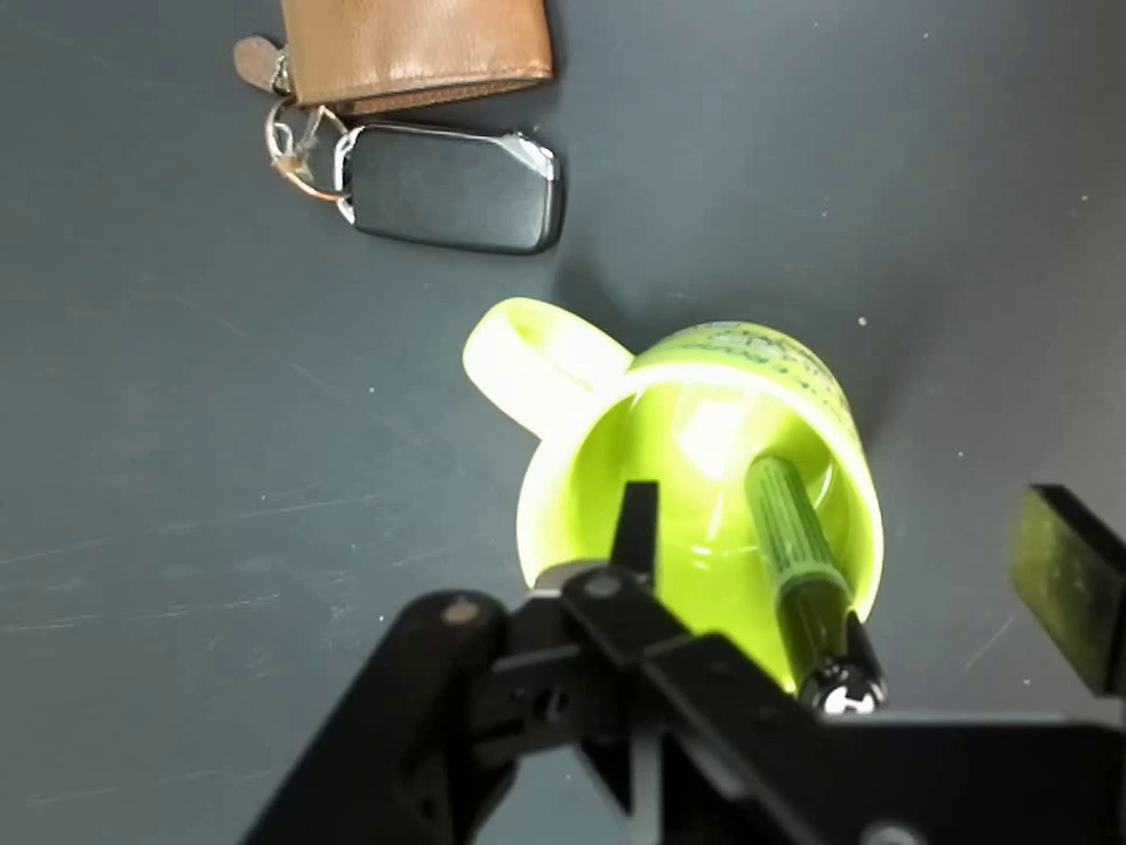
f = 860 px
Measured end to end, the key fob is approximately 75 mm.
